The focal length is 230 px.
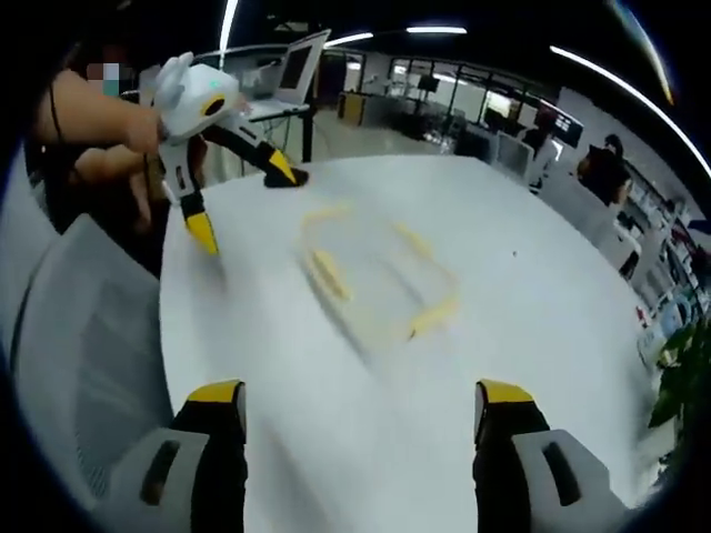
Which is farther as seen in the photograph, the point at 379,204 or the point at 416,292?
the point at 379,204

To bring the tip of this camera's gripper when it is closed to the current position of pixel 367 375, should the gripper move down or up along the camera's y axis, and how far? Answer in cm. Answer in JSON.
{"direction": "down", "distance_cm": 4.7}

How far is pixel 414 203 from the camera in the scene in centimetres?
47.8

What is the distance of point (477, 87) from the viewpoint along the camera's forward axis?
11.042 feet

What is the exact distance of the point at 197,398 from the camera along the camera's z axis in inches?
2.85

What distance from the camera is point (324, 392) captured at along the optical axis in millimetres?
202

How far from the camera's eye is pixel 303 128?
28.18 inches

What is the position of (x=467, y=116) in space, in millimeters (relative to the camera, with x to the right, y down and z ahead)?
(2361, -3443, 3892)

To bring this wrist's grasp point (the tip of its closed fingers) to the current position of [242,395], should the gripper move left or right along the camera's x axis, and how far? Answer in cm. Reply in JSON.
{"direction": "left", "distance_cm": 6.5}

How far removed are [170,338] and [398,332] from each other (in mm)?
275

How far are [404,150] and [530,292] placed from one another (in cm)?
356.7

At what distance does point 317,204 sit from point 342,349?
0.949 feet

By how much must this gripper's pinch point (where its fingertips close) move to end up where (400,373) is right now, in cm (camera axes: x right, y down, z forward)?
(3.1, 4.8, 9.7)

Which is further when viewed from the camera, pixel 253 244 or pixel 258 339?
pixel 253 244

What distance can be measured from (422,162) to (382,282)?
1.924ft

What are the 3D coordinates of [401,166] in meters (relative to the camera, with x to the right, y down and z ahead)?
(0.128, -0.324, 0.649)

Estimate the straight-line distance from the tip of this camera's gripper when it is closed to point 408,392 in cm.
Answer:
11.1

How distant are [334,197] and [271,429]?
41.3 centimetres

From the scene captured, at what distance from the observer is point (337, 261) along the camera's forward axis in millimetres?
325

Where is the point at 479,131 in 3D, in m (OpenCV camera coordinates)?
(2.109, -2.490, 3.178)

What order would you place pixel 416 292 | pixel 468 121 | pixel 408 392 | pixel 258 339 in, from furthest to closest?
pixel 468 121, pixel 416 292, pixel 258 339, pixel 408 392

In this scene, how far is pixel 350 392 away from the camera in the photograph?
205mm

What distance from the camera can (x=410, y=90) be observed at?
3906mm

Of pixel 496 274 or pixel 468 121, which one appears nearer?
pixel 496 274

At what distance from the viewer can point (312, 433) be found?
0.565 ft

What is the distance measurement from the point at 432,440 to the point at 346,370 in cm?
11.4

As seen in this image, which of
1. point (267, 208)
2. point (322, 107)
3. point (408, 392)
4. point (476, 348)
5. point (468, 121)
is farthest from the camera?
point (322, 107)
